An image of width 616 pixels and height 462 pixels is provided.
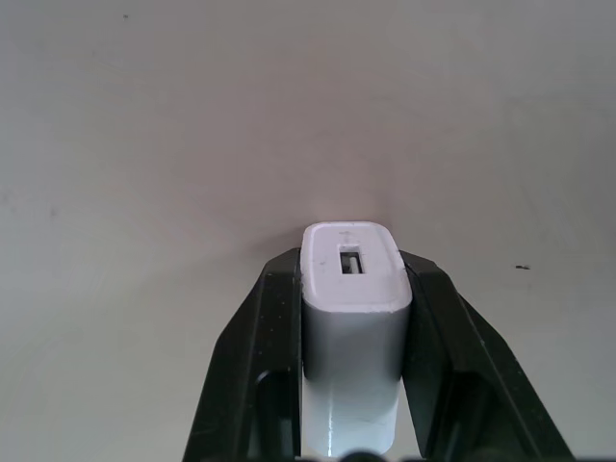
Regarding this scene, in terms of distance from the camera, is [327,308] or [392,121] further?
[392,121]

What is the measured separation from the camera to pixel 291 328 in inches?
2.58

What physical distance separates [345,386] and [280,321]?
0.084ft

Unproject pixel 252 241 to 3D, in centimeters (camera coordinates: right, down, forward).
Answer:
(-1.7, 0.3, 11.4)

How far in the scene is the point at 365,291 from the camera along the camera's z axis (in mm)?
76

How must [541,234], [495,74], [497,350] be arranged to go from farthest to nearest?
[541,234], [495,74], [497,350]

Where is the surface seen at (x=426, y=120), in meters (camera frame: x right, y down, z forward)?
(0.030, -0.028, 0.098)

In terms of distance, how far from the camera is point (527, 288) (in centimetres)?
12.1

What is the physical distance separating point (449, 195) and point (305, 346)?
6.0 cm

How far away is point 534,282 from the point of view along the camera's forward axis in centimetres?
12.0

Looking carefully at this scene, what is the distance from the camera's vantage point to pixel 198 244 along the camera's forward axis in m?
0.114

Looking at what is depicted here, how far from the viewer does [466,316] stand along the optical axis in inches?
2.69

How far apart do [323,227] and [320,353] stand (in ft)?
0.106

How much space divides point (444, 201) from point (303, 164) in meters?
0.042

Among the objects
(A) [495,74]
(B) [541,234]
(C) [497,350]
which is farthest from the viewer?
(B) [541,234]

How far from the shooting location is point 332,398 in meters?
0.083

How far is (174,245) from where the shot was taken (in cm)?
11.5

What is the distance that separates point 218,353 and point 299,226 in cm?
5.4

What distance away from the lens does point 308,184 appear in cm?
10.6

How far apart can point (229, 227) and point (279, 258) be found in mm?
28

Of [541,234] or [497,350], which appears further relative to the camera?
[541,234]

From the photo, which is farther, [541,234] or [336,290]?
[541,234]

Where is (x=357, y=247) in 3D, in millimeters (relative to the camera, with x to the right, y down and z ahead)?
(11, 4, 89)
